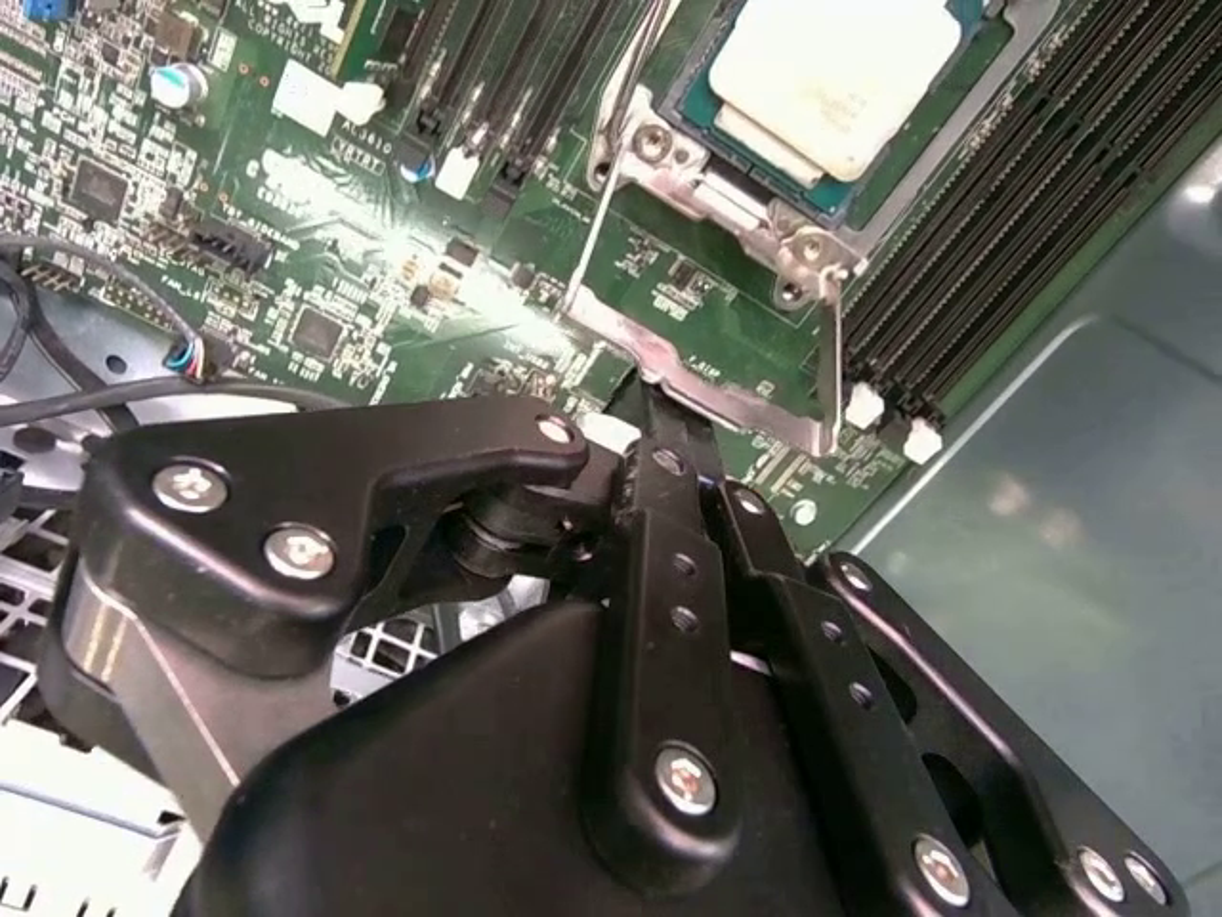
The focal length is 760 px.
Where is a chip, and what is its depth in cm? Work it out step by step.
Pixel: (100, 191)
Edges: (72, 183), (125, 199)
Apparent size = sqrt((125 - 72)^2 + (199 - 183)^2) = 55 px
True size ≈ 1.3 cm
Depth = focal length * true size / apparent size = 760 * 1.3 / 55 = 18.0 cm
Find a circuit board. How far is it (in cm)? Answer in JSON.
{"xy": [371, 287], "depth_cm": 19.3}
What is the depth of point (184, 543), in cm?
6.3
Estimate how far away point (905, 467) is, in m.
0.222
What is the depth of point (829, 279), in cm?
18.9
